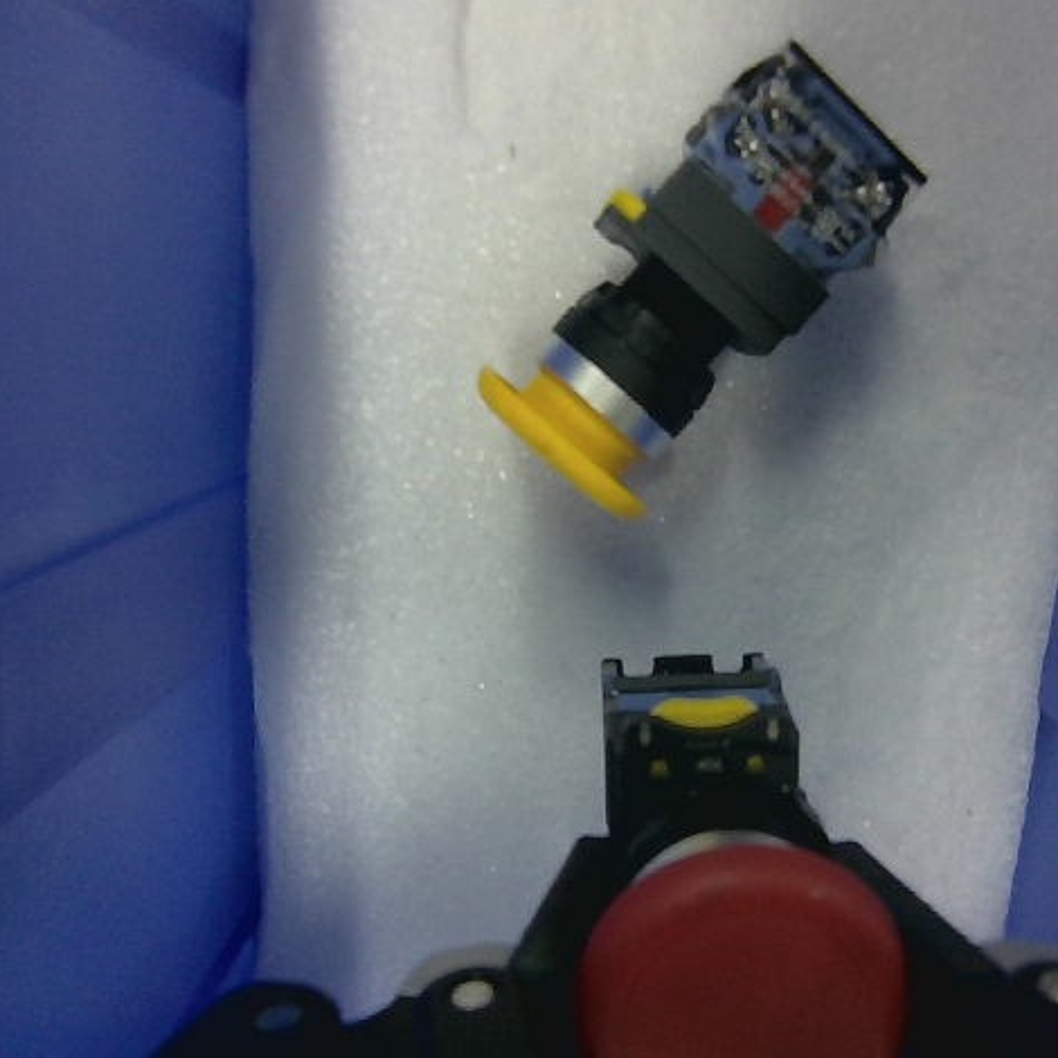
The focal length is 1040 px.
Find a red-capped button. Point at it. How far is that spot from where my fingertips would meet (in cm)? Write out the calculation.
Where the fingertips would meet: pixel (715, 896), depth ≈ 16.0 cm
Red-capped button: pixel (750, 951), depth ≈ 10.6 cm
Forward = object depth - fingertip depth = 10.6 - 16.0 = -5.4 cm
Right of the fingertips ≈ -0.1 cm
Down from the fingertips ≈ -1.4 cm
Distance = √(forward² + right² + down²) = √((-5.4)² + (-0.1)² + (-1.4)²) = 5.6 cm
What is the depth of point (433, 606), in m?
0.21
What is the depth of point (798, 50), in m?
0.17
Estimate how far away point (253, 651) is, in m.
0.21
